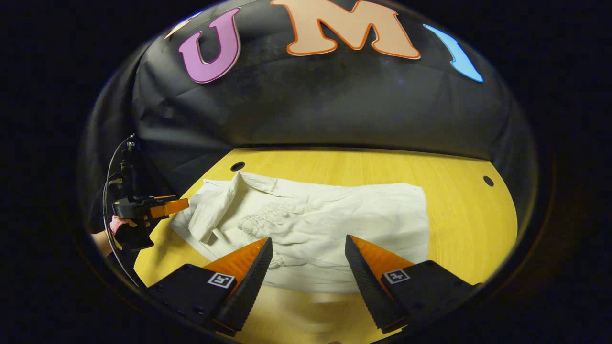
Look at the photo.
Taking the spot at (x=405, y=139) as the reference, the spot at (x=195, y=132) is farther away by 2.2 inches.
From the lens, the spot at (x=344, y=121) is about 15.5 inches away.
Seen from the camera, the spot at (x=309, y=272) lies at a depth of 7.4 inches.
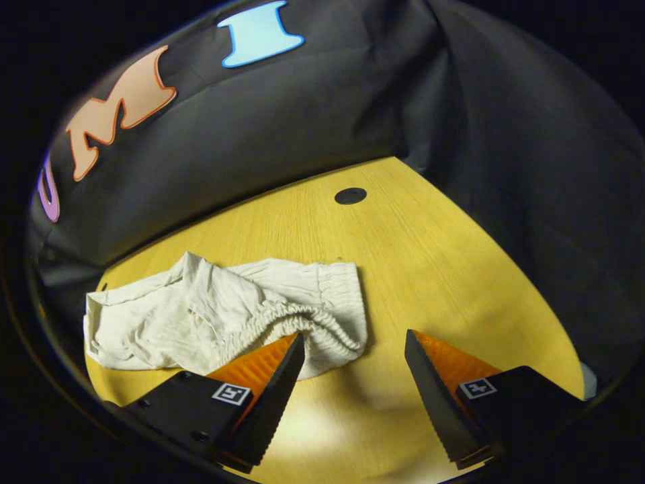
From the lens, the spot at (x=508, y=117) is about 10.0 inches away.
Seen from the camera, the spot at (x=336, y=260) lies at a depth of 10.2 inches.
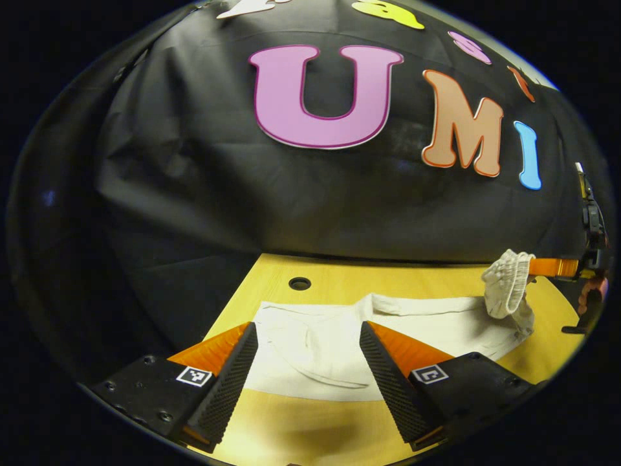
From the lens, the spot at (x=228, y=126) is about 14.5 inches away.
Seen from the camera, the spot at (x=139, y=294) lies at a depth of 17.9 inches.
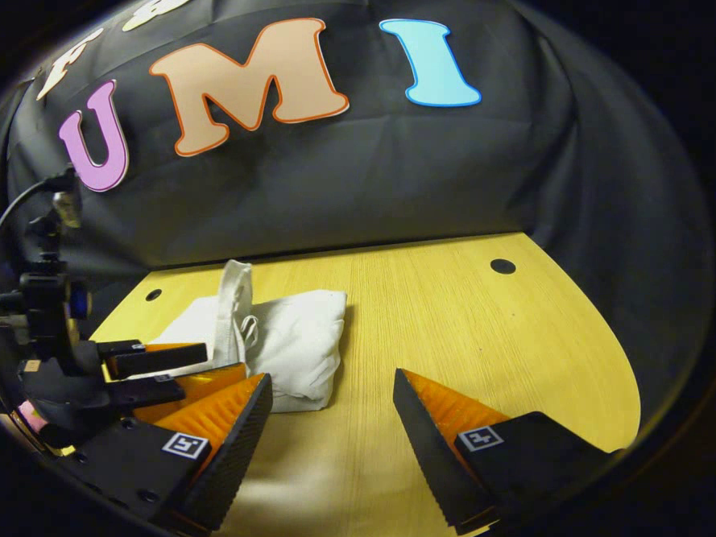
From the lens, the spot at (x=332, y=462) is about 8.4 inches away.
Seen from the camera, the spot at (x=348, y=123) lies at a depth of 16.6 inches.
